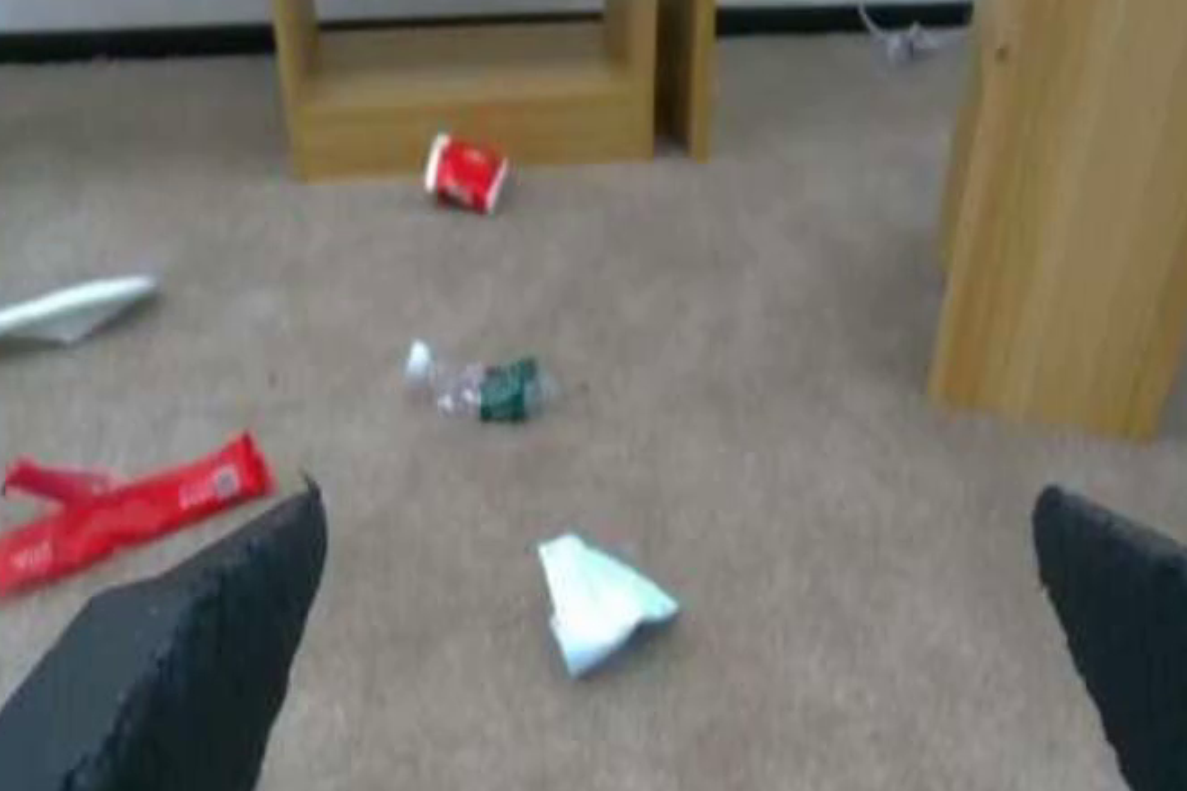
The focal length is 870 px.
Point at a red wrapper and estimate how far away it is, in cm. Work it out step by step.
Position in the image: (463, 175)
Edge pixels: (427, 163), (504, 188)
Size in the image = √((504 − 427)² + (188 − 163)²) = 81 px
True size ≈ 11.9 cm
Distance from the camera = focal length × true size ÷ size in the image = 870 × 11.9 ÷ 81 = 127.8 cm
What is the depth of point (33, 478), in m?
0.790
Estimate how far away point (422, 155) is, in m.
1.405
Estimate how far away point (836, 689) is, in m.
0.701
